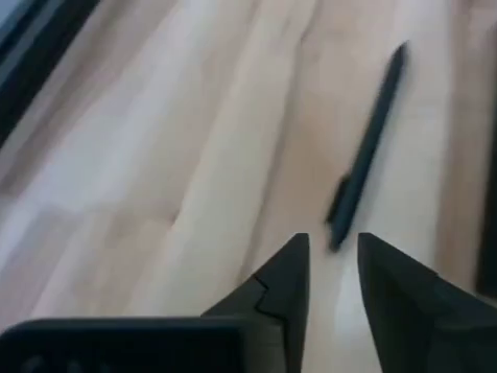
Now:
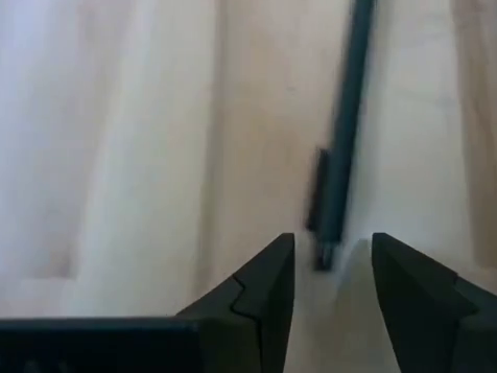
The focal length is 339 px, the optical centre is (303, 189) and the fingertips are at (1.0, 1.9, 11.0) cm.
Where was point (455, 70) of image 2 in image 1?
[442, 142]
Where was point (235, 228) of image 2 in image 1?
[280, 220]
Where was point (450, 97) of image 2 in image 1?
[435, 159]
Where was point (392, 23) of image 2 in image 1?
[406, 101]
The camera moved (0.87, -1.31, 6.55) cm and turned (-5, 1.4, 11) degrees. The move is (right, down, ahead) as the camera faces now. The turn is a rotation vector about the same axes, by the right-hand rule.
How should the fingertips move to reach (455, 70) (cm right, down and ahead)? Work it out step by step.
In image 1: (442, 142)
Lens distortion: small
Corrected for the turn = (442, 142) rotated by (5, -1.4, -11) degrees = (421, 87)
Disparity in x = 421 - 455 = -34 px
Pixels from centre = 421 - 303 = 118 px
Depth = (focal length * move right - pixels from centre * move ahead) / disparity = (339 * 0.87 - 118 * 6.55) / (-34) = (294.93 - 772.9) / (-34) = -477.97 / (-34) = 14.1 cm
Right of the camera = (x - centre x) * depth / focal length = (455 - 303) * 14.1 / 339 = 6.3 cm
Down from the camera = (y - centre y) * depth / focal length = (70 - 189) * 14.1 / 339 = -4.9 cm
From the fingertips = (right, down, depth) - fingertips = (6.3, -4.9, 14.1) - (1.0, 1.9, 11.0) = (5.3, -6.8, 3.1) cm
Would closing now pinch that exact spot? no
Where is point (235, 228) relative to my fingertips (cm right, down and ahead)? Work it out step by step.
In image 1: (280, 220)
Lens distortion: small
Corrected for the turn = (280, 220) rotated by (5, -1.4, -11) degrees = (275, 195)
Disparity in x = 275 - 235 = 40 px
Pixels from centre = 275 - 303 = -28 px
Depth = (focal length * move right - pixels from centre * move ahead) / disparity = (339 * 0.87 - (-28) * 6.55) / 40 = (294.93 - (-183.4)) / 40 = 478.33 / 40 = 12.0 cm
Right of the camera = (x - centre x) * depth / focal length = (235 - 303) * 12.0 / 339 = -2.4 cm
Down from the camera = (y - centre y) * depth / focal length = (228 - 189) * 12.0 / 339 = 1.4 cm
From the fingertips = (right, down, depth) - fingertips = (-2.4, 1.4, 12.0) - (1.0, 1.9, 11.0) = (-3.4, -0.5, 1.0) cm
Would closing now pinch that exact spot? maybe
